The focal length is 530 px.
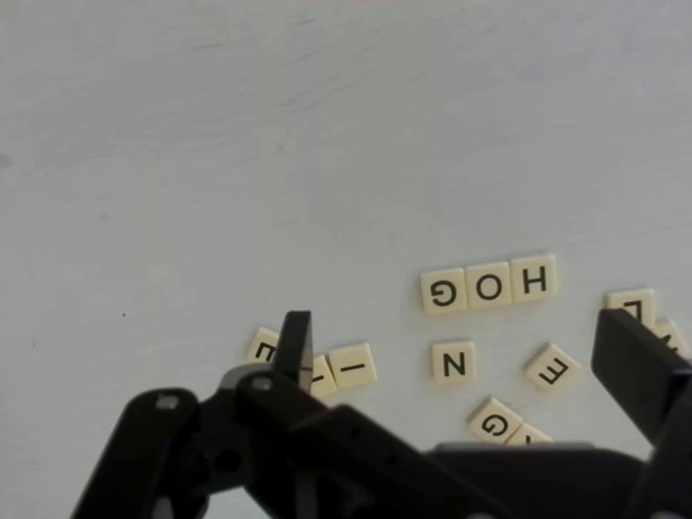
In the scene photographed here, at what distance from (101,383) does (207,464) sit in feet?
0.53

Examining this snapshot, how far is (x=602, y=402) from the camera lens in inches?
9.43

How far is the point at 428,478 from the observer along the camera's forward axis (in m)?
0.08

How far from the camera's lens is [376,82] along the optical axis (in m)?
0.20

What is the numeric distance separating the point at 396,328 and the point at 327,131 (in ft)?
0.29

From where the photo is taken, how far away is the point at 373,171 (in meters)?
0.21

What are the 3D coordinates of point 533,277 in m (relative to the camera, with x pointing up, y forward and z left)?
(-0.007, 0.222, -0.080)

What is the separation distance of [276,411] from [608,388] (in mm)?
101

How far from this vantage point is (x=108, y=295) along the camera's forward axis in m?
0.23

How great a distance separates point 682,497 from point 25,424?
0.908 ft

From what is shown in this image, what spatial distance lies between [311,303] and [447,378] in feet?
0.23

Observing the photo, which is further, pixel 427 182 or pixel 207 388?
pixel 207 388

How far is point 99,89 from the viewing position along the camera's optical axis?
0.21 m

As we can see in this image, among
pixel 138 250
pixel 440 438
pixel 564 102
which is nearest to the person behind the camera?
pixel 564 102

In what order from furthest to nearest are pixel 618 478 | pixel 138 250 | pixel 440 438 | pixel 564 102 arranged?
pixel 440 438
pixel 138 250
pixel 564 102
pixel 618 478

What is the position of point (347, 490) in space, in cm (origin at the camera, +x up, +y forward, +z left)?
(-3.7, 8.4, 0.0)

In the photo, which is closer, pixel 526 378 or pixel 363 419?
pixel 363 419

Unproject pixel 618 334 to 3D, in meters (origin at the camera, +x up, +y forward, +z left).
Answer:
(-0.021, 0.145, -0.076)

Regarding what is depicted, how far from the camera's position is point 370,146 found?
210 mm

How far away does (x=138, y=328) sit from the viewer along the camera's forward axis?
23.9cm

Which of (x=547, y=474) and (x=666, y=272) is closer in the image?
(x=547, y=474)

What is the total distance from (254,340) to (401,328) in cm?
6.5

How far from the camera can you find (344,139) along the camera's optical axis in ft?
0.69
